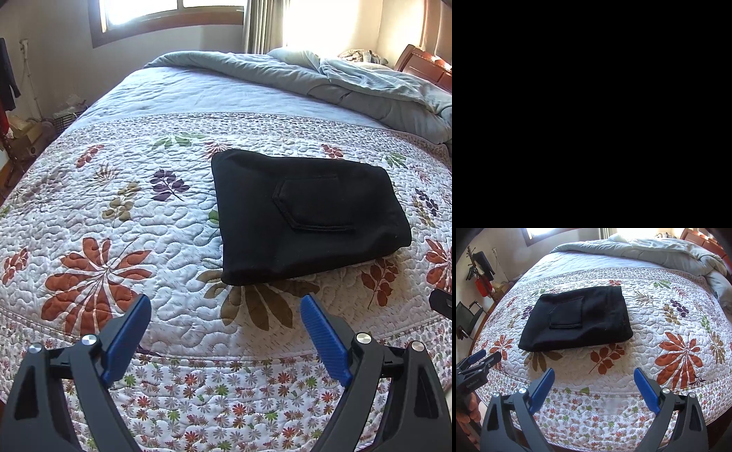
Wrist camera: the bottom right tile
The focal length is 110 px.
Distance of the leaf-patterned quilt @ column 654, row 334 from the lens? 24.6 centimetres
Distance of the surface at column 656, row 340 from the lens? 23.7 centimetres
Distance of the surface at column 520, row 345 from the lens? 23.6 centimetres
